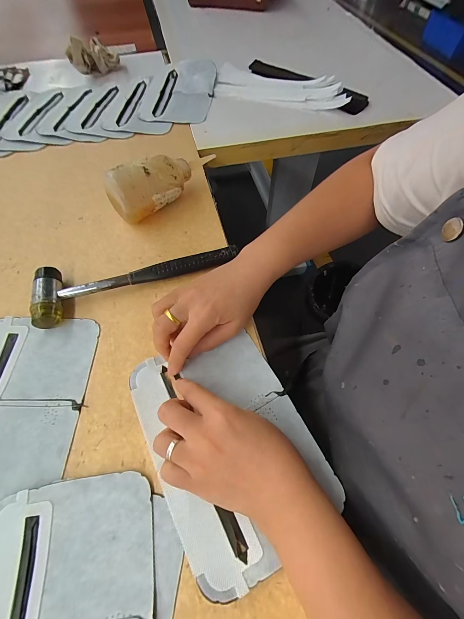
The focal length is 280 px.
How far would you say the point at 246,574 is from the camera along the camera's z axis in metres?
0.198

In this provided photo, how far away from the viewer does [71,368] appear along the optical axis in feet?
0.933

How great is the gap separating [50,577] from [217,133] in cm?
61.1

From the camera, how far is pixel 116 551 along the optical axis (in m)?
0.210

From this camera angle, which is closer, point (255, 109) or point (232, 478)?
point (232, 478)

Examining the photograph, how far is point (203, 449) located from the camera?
20.3cm

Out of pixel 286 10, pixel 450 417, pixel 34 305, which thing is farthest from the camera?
pixel 286 10

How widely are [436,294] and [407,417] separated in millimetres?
76

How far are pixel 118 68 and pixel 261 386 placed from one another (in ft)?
2.486

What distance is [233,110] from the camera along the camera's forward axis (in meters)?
0.536

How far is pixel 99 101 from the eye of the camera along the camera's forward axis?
21.41 inches

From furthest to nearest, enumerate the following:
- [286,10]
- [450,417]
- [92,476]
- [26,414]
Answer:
[286,10] → [26,414] → [92,476] → [450,417]

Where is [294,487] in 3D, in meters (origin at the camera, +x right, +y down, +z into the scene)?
(0.042, 0.120, 0.186)

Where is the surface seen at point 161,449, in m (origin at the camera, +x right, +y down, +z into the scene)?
(-0.055, 0.108, 0.214)

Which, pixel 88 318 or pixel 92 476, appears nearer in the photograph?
pixel 92 476

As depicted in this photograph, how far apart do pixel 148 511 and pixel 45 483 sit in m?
0.092

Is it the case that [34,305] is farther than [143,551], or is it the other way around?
[34,305]

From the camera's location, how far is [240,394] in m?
0.268

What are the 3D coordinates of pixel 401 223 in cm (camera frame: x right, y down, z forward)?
(17.1, -8.7, 28.0)

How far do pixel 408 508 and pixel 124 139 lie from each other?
598mm

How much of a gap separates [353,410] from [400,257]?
121 millimetres

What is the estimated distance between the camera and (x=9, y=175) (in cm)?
44.0

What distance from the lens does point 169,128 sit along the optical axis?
499 mm
